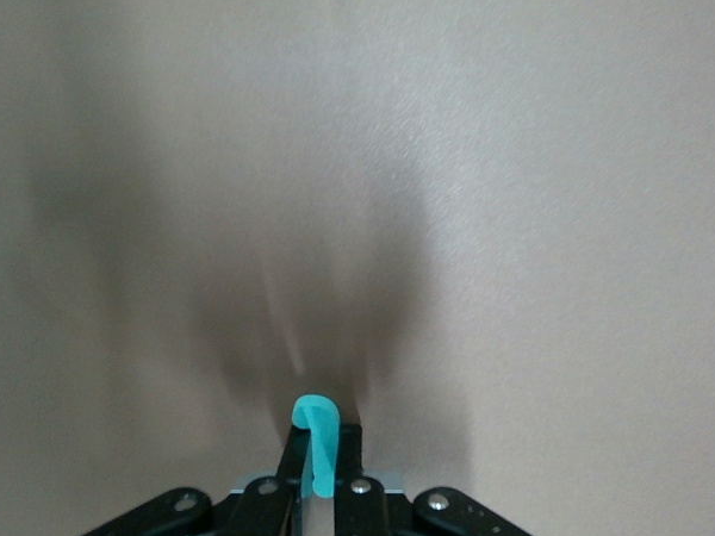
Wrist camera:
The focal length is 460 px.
Measured from the camera, the point at (404, 322) is 5.9 in away.
Comparing how far the point at (352, 216) and the point at (279, 530) are from the camera, the nearer is the point at (279, 530).
distance from the point at (404, 322) to the point at (173, 425) is roughly 3.3 in
Along the camera's viewing axis, the point at (477, 210) is 5.8 in out.
The photo places the point at (173, 425) at a depth of 6.0 in.
The point at (352, 216) lies at a distance from the point at (113, 449) of about 4.4 in.
